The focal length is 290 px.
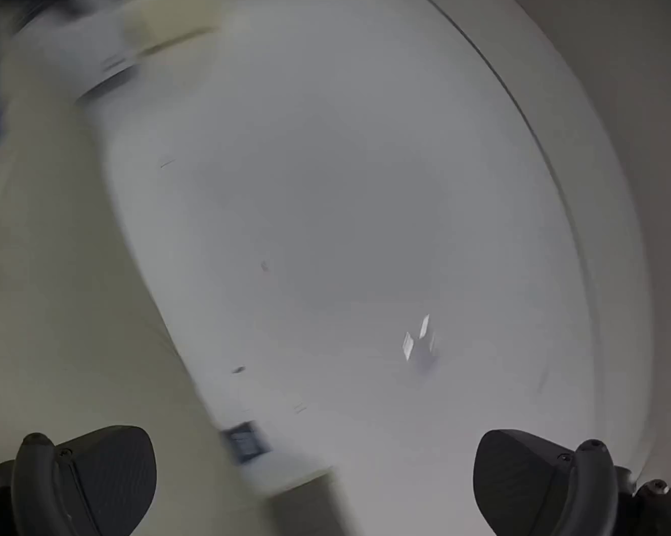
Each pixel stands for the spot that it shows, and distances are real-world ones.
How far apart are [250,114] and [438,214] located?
1058 millimetres

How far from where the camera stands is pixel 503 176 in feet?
5.284

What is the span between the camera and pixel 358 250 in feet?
4.222

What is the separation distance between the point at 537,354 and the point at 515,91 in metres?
1.912

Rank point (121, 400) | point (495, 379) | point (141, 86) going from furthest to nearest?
point (495, 379), point (141, 86), point (121, 400)

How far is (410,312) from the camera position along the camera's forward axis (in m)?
1.325

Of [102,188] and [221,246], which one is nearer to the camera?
[102,188]

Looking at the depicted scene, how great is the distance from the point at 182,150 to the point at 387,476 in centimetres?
186.6

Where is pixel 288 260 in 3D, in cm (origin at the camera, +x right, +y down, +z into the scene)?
(-19.4, -3.1, 119.4)

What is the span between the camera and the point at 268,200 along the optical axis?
1.197m

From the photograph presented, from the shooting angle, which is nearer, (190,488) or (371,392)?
(190,488)

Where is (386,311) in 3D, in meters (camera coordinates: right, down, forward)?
(0.235, 0.199, 1.293)

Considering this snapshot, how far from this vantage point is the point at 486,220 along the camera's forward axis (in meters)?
1.526

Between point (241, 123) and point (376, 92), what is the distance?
0.764m

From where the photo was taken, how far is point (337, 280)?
124.3 centimetres

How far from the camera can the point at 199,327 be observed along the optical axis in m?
1.053

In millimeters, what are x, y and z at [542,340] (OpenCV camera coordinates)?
(1390, 448, 1565)

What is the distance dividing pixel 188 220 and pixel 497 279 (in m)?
1.620

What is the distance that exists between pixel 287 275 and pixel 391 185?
675 millimetres

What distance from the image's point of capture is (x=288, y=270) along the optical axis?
1.189 m

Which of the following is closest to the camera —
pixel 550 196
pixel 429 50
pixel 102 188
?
pixel 102 188

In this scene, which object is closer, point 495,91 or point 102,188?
point 102,188

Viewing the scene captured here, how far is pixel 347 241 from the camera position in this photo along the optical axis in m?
1.277
